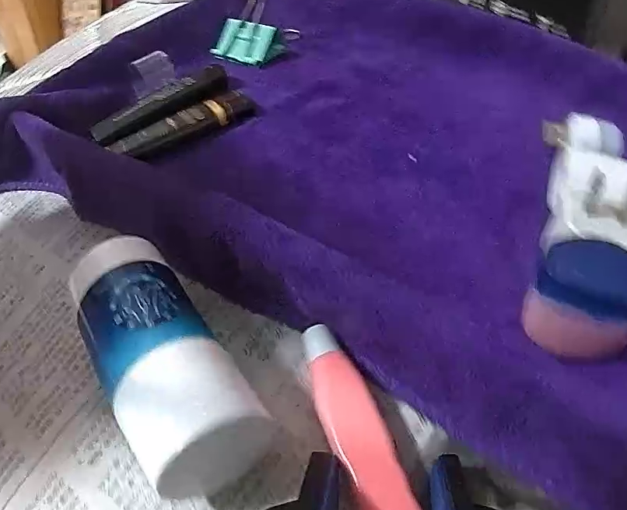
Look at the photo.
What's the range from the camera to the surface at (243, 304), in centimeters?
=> roughly 15.6 cm
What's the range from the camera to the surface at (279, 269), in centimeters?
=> roughly 12.7 cm
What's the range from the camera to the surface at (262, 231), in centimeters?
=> roughly 13.0 cm
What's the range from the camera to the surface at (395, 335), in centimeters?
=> roughly 11.2 cm
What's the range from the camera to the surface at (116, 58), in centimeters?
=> roughly 25.7 cm
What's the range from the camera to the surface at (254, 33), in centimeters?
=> roughly 26.7 cm
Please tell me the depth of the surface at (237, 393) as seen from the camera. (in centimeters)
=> roughly 10.8 cm
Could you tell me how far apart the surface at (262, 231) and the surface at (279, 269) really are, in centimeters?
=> roughly 1.1 cm
